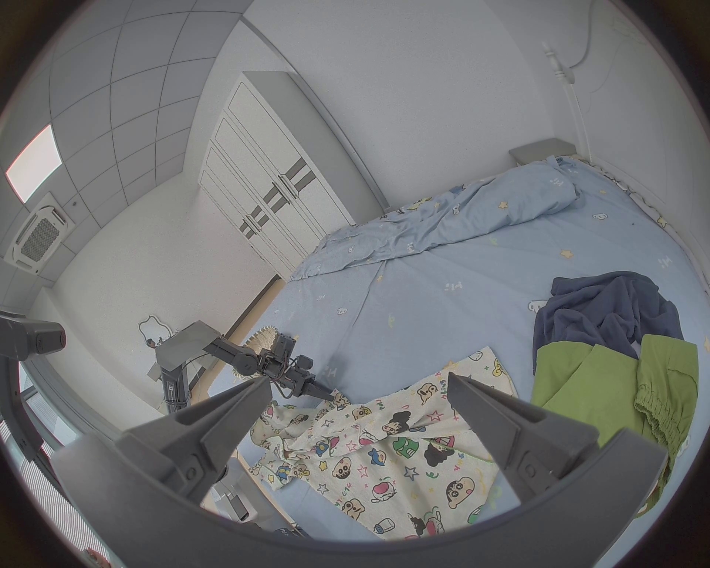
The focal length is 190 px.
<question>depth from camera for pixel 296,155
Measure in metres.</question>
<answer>1.21</answer>
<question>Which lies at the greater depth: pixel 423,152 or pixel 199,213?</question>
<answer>pixel 199,213</answer>
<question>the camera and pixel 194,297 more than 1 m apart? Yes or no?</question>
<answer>Yes.</answer>
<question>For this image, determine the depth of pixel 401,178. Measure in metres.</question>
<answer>1.54</answer>
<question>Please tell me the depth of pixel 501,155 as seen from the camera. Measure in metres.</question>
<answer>1.02</answer>
